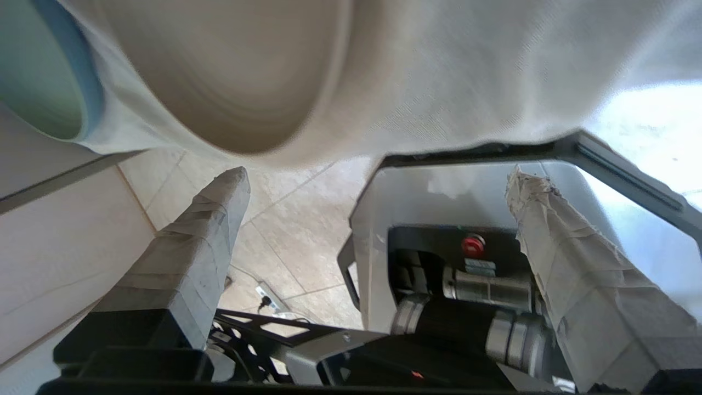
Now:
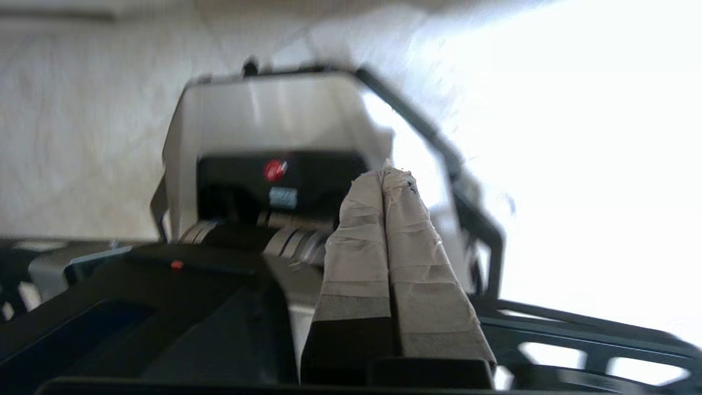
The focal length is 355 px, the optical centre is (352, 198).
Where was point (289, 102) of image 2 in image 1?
[480, 183]
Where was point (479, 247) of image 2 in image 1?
out of view
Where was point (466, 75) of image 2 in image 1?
[685, 97]
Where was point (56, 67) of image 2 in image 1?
hidden
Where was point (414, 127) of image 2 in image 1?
[647, 207]
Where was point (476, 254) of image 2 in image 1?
out of view
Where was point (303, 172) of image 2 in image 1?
[499, 248]
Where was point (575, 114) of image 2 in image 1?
out of view
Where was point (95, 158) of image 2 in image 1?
[270, 197]
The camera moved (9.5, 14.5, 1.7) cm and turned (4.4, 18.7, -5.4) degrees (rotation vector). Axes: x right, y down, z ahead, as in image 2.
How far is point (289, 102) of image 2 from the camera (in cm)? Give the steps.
Same point in image 1: (480, 183)
Lens distortion: small
Without the rotation = (480, 183) rotated by (-4.4, -18.7, 5.4) degrees = (359, 217)
Disparity in y = 217 - 102 = 115 px
Pixels from centre = 217 - 198 = 19 px
Depth = (focal length · move down - pixels from centre · move ahead) / disparity = (355 · 14.5 - 19 · 1.7) / 115 = (5147.5 - 32.3) / 115 = 5115.2 / 115 = 44.5 cm
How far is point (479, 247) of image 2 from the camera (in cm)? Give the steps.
Same point in image 1: out of view, so can't triangulate
Estimated depth ≈ 46.4 cm
